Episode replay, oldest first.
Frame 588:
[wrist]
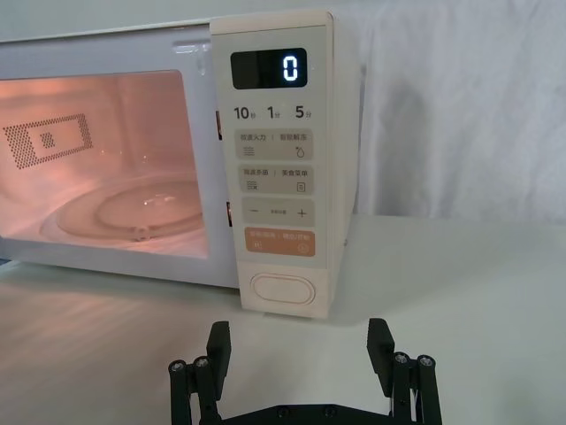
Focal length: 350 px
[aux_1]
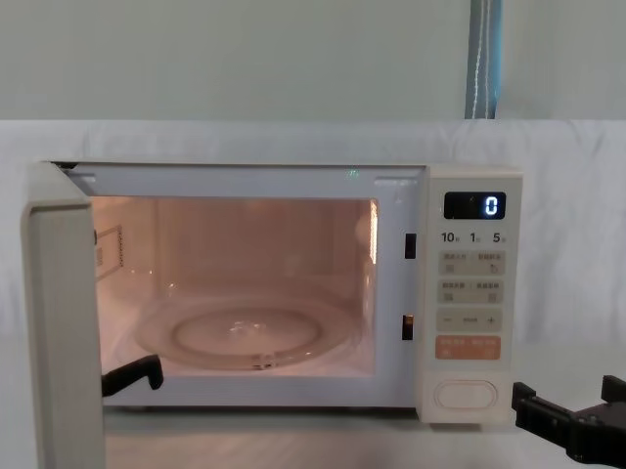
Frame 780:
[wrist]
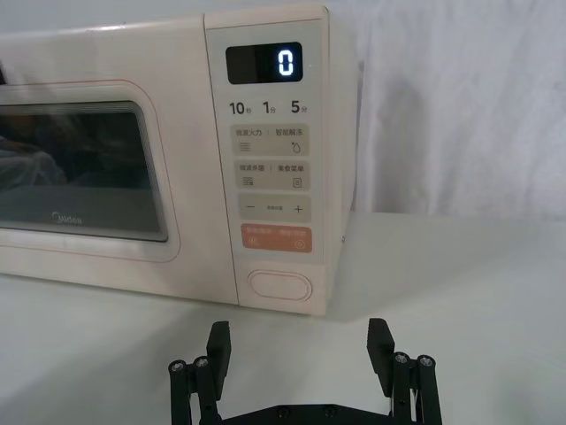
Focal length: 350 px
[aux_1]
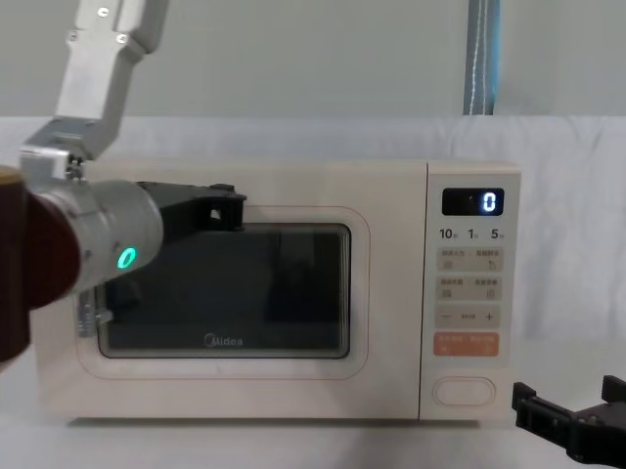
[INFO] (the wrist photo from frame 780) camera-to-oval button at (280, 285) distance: 12.0 inches
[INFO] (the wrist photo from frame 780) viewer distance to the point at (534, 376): 10.1 inches
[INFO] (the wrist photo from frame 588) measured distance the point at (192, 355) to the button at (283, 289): 3.7 inches
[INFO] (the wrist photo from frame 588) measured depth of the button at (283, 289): 12.0 inches
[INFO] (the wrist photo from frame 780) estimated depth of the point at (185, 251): 12.4 inches
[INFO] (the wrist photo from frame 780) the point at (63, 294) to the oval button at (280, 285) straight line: 9.7 inches
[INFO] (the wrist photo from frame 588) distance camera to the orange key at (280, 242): 11.2 inches
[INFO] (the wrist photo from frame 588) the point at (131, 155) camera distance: 24.3 inches
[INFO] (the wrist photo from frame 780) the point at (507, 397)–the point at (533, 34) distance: 18.6 inches
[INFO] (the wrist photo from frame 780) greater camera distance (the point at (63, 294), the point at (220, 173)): the point at (63, 294)
